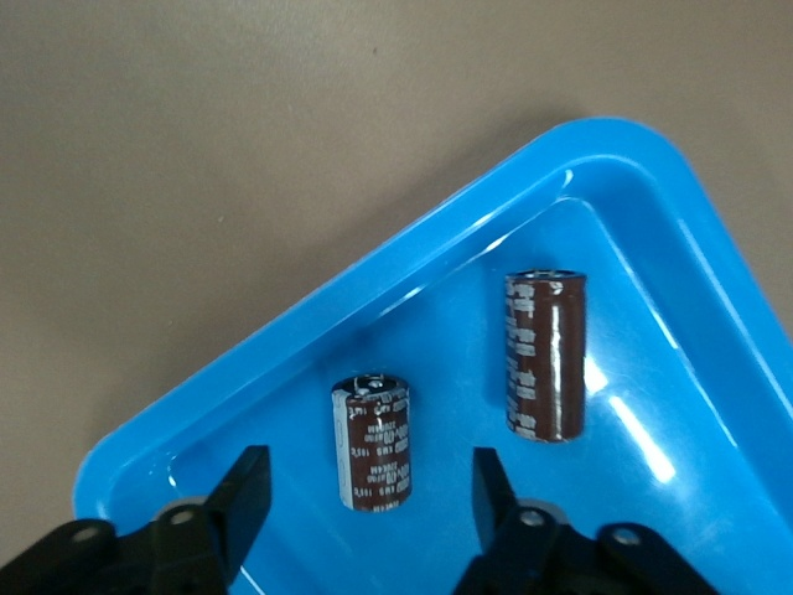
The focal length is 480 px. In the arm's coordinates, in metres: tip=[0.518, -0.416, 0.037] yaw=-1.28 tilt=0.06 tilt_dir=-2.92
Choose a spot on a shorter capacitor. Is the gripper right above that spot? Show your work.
Shorter capacitor: at (373, 441)
Where the gripper would land: (372, 464)
Offset right in the image ~ 0.001 m
Offset up in the image ~ 0.009 m
Image right, in the arm's axes = (cos(yaw), sin(yaw)) = (cos(-1.28), sin(-1.28)) = (0.287, -0.958)
Image up, in the arm's axes = (-sin(yaw), cos(yaw)) = (0.958, 0.287)
Move = offset right * image right + offset up * image up = 0.001 * (0.287, -0.958) + 0.009 * (0.958, 0.287) = (0.009, 0.002) m
Target = tip + move = (0.518, -0.416) + (0.009, 0.002) = (0.527, -0.414) m
Distance to move = sqrt(0.009**2 + 0.002**2) = 0.009 m
Lined up (within 0.02 m)? 0.009 < 0.02, so yes
